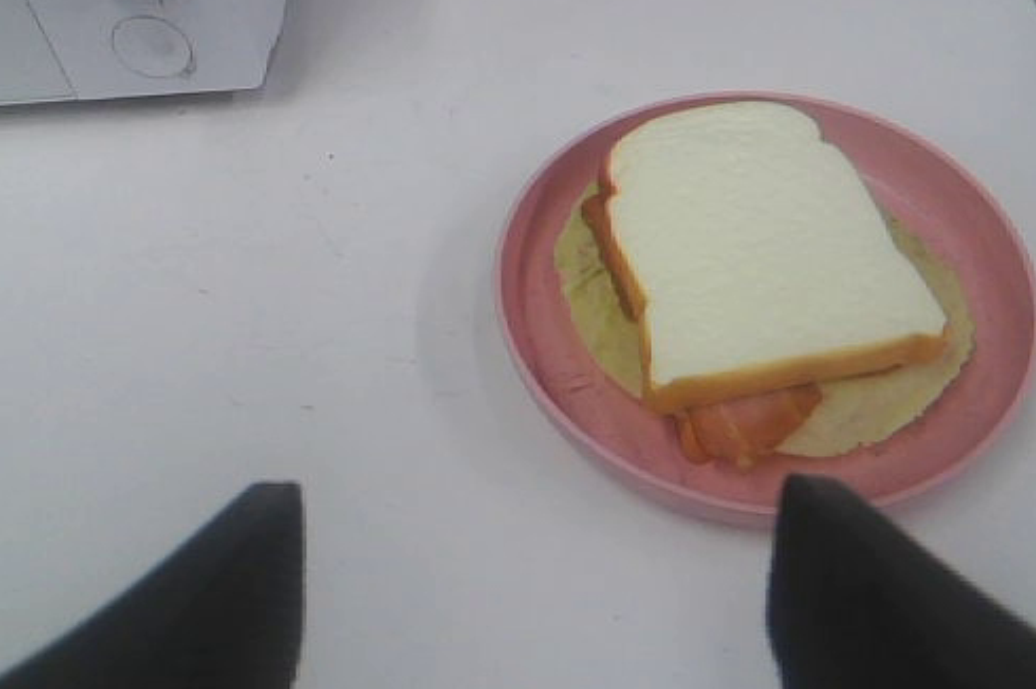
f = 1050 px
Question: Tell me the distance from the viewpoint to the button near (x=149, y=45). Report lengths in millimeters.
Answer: About 498 mm

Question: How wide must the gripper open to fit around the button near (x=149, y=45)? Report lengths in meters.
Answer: About 0.036 m

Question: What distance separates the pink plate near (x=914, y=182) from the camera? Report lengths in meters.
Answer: About 0.456 m

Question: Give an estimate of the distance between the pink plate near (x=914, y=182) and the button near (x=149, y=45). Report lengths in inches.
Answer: About 13.9 in

